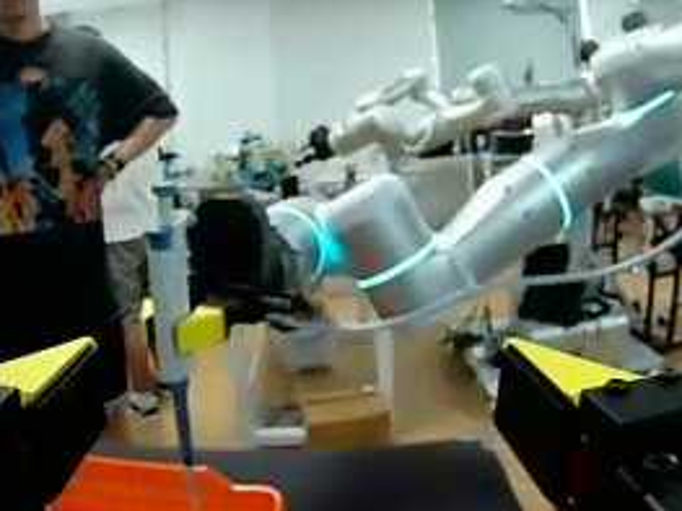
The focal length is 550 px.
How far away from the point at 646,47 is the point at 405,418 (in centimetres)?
186.4

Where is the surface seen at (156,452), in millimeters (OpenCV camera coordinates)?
(-243, 281, 698)

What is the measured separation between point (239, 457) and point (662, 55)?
716 mm

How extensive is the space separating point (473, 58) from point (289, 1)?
1.874 metres

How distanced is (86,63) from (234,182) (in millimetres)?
2831

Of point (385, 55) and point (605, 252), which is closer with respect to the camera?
point (605, 252)

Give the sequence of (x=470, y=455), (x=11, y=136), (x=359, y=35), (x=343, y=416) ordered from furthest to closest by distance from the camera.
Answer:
1. (x=359, y=35)
2. (x=343, y=416)
3. (x=11, y=136)
4. (x=470, y=455)

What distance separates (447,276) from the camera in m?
0.591

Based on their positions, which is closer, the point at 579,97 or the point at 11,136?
the point at 11,136

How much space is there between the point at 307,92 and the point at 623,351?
3.783 meters

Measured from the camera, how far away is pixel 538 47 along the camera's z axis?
16.357ft

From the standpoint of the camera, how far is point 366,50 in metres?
4.917

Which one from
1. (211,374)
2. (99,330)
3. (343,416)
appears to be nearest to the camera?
(99,330)

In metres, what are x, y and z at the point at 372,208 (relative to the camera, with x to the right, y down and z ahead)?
(0.033, -0.049, 0.581)

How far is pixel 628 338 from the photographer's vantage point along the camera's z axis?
2254mm

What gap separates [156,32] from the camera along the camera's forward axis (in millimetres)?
4828

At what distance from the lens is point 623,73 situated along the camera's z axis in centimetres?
59.1

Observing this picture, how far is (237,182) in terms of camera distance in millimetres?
4031

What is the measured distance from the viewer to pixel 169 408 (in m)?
2.243

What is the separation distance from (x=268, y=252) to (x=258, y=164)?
3.592 metres

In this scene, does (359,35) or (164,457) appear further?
(359,35)

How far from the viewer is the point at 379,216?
58.1cm

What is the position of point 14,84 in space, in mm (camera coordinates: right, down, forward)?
(-754, -368, 1064)
